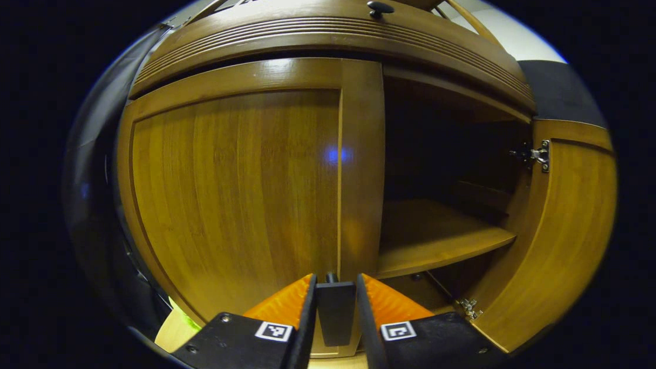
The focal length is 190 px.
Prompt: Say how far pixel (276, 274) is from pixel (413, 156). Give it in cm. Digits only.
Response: 42.7

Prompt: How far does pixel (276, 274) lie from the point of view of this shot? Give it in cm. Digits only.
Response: 14.1

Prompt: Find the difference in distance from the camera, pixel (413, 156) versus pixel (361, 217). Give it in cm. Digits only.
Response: 29.8

